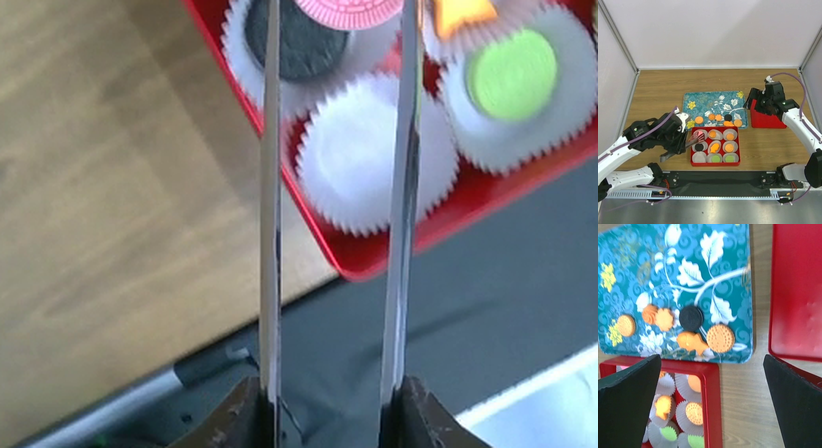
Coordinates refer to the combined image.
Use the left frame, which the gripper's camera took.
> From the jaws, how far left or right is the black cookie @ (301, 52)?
1.4 centimeters to the left.
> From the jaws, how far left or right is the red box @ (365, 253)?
1.5 centimeters to the right.
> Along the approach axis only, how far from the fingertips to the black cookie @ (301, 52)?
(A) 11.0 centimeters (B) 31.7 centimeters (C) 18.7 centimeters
(C)
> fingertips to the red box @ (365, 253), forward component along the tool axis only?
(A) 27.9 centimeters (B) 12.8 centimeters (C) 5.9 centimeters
(B)
